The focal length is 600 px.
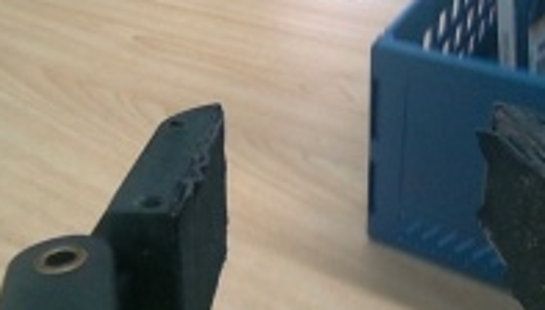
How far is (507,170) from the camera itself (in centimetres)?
9.0

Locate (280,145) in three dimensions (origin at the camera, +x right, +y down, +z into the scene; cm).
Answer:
(0.4, -0.5, 29.2)

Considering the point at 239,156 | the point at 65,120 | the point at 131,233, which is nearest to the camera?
the point at 131,233

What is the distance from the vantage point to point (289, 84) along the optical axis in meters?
0.332

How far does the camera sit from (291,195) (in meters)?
0.265

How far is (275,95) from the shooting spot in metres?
0.325

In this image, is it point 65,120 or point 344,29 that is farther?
point 344,29

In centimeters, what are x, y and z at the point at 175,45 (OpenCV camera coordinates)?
(-6.0, -6.8, 37.5)

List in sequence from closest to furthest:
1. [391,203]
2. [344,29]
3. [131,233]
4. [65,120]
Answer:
1. [131,233]
2. [391,203]
3. [65,120]
4. [344,29]

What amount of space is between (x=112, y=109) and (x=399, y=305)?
0.187 metres

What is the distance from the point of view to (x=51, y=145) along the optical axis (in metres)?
0.305

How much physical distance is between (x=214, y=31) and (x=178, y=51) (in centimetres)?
3.0

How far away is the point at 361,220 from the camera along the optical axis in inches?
9.86

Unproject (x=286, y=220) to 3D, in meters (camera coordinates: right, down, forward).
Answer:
(0.006, 0.027, 0.254)

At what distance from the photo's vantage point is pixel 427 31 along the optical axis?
22.0cm

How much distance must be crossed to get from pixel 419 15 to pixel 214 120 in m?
0.140

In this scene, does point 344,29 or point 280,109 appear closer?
point 280,109

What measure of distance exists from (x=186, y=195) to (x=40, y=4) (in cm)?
41.2

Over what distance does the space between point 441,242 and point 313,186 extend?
0.067m

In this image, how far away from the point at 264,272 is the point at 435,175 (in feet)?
0.250

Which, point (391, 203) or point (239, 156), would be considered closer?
point (391, 203)

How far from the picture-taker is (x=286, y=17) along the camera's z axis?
394 millimetres

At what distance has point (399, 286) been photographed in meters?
0.223
